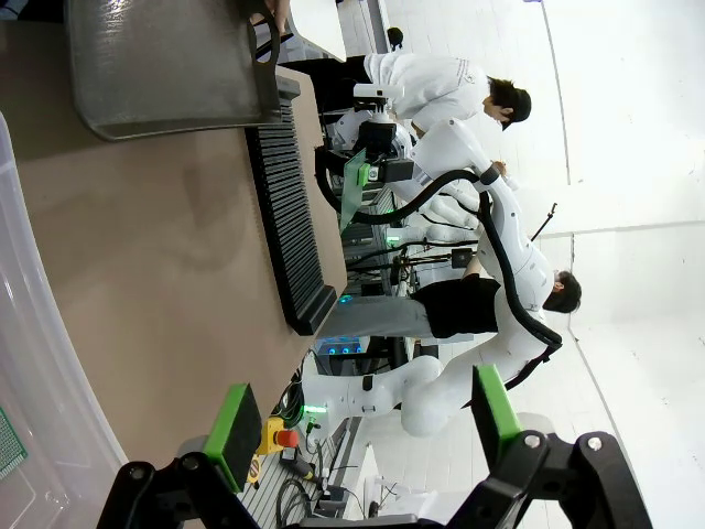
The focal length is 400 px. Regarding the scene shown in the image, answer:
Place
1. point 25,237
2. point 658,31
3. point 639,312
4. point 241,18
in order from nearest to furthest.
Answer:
point 25,237 < point 241,18 < point 658,31 < point 639,312

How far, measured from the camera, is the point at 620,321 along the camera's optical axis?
426.3cm

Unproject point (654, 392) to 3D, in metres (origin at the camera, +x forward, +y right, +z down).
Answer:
(3.058, 3.038, 1.232)

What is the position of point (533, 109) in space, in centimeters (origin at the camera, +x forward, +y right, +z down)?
(369.4, 191.6, -169.7)

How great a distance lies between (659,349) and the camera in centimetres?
356.7

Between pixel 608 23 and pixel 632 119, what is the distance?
3.652 feet

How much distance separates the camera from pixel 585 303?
169.64 inches

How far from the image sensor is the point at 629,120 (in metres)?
3.45

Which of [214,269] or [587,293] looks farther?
[587,293]

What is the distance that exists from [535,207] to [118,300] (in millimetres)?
4406

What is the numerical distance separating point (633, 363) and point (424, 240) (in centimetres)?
304.2

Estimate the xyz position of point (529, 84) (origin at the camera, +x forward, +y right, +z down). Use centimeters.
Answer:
(360.0, 185.7, -195.1)

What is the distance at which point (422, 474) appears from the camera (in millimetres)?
3162

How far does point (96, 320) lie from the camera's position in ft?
1.05

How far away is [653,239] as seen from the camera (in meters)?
3.82

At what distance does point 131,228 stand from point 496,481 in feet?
1.34

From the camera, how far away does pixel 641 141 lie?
3489mm

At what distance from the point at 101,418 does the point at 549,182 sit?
4.50m

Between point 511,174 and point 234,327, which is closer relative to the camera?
point 234,327

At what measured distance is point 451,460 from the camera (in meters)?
3.23

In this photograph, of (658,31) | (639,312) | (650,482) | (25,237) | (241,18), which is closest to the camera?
(25,237)

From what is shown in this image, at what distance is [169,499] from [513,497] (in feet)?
0.30

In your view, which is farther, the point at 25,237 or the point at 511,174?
the point at 511,174
